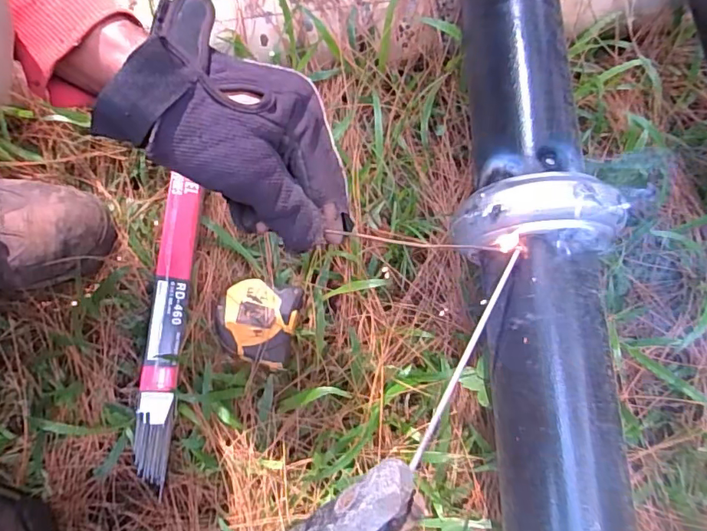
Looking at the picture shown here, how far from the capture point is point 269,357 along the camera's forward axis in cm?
47.1

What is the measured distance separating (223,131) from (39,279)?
33.3 cm

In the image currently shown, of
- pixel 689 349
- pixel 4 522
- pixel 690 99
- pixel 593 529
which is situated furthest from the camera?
pixel 690 99

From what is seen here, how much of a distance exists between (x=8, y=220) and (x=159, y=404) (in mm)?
223

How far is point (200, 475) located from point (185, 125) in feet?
1.08

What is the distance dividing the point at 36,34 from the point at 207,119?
94mm

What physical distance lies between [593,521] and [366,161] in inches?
14.46

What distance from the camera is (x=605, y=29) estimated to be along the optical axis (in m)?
0.58

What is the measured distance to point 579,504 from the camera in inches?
12.46

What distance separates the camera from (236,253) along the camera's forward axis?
0.53 m

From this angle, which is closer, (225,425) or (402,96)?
(225,425)

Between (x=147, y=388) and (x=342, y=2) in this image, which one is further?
(x=342, y=2)

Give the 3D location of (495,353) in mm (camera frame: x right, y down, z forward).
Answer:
(106, 65, 378)

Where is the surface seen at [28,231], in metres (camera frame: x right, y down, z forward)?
(-0.303, -0.032, 0.472)

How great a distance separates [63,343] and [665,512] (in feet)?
1.87

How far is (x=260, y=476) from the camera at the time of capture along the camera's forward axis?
448mm

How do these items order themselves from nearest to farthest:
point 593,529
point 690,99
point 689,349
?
point 593,529
point 689,349
point 690,99

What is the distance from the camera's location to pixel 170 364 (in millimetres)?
467

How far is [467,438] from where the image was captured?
1.556 ft

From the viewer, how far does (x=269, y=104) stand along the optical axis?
27.5 cm

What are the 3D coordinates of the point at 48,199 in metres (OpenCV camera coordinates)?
(-0.294, -0.064, 0.489)

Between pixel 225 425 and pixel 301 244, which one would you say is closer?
pixel 301 244

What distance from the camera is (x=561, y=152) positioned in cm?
38.4
